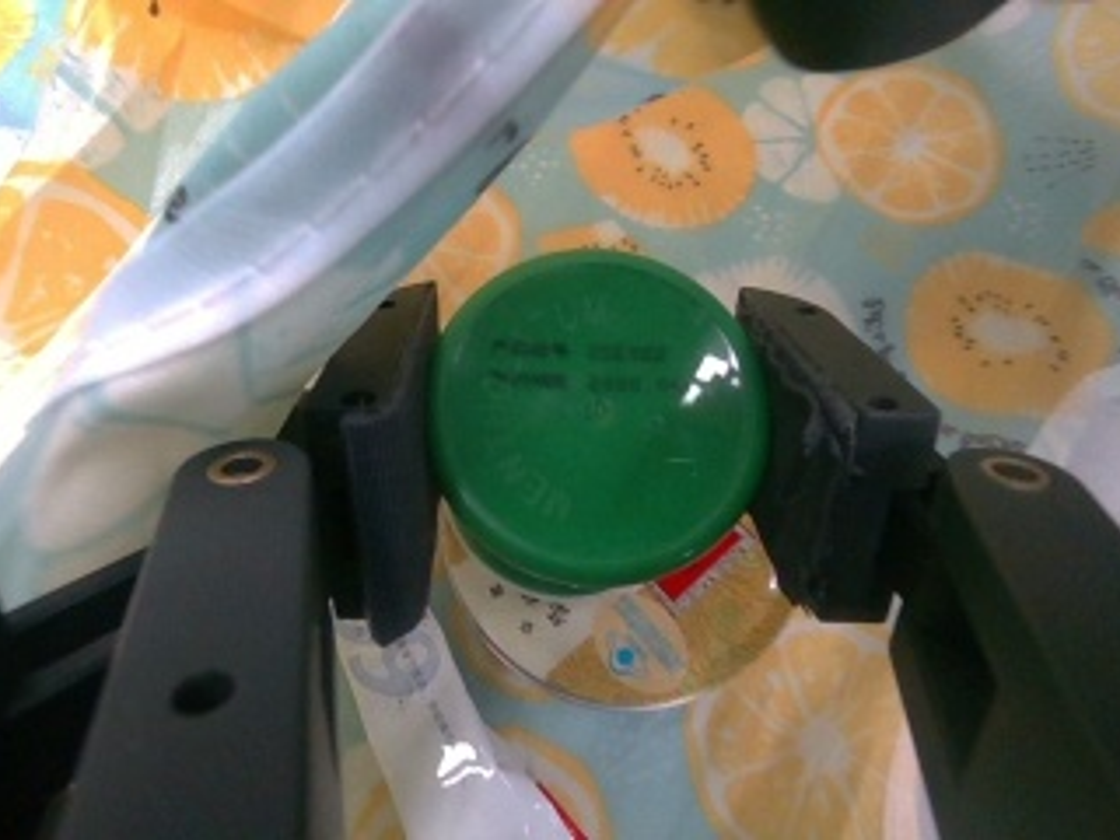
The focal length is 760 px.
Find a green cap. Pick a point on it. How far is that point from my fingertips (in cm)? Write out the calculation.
Where the fingertips would meet: pixel (568, 387), depth: about 10.8 cm
Green cap: pixel (600, 390), depth: about 8.0 cm
Ahead = object depth - fingertip depth = 8.0 - 10.8 = -2.8 cm
Right of the fingertips: about 0.2 cm
Down from the fingertips: about 0.2 cm
Straight-line distance = sqrt(ahead^2 + right^2 + down^2) = sqrt((-2.8)^2 + 0.2^2 + 0.2^2) = 2.8 cm
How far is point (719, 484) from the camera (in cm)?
7.9
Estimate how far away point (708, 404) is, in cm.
8.1
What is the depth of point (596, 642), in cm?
13.4
